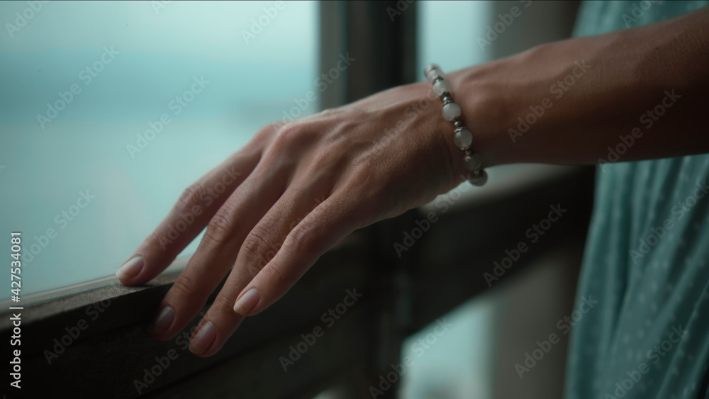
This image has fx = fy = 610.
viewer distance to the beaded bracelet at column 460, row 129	30cm
